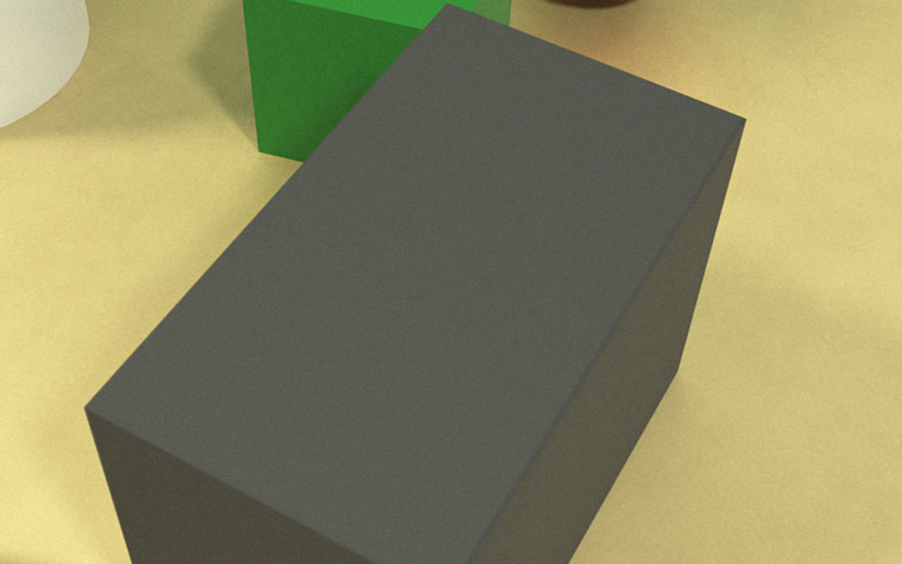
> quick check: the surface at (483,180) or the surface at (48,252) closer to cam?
surface at (483,180)
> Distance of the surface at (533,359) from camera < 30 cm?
yes
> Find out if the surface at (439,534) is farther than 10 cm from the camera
yes
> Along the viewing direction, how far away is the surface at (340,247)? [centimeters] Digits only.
24.5
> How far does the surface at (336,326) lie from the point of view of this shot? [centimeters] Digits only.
23.3
